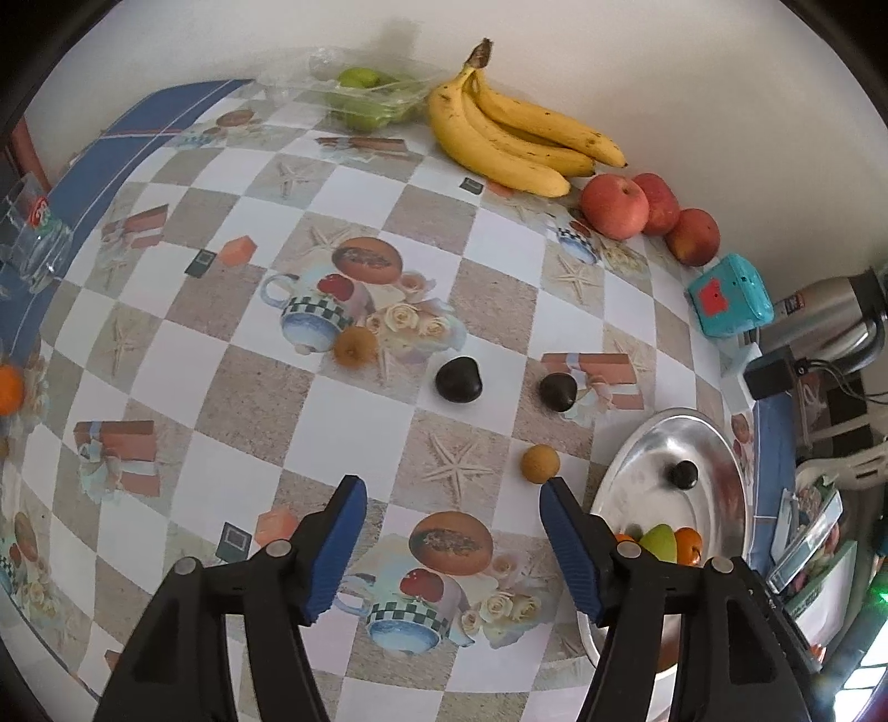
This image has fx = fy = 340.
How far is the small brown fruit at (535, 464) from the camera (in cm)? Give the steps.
Physical size: about 2.7 cm
Edges: (520, 472), (558, 454)
Apparent size = sqrt((558 - 520)^2 + (472 - 454)^2) = 42 px
Depth = focal length * physical size / apparent size = 340 * 2.7 / 42 = 21.9 cm
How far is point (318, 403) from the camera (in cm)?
19.9
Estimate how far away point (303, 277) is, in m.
0.217
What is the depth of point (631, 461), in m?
0.241
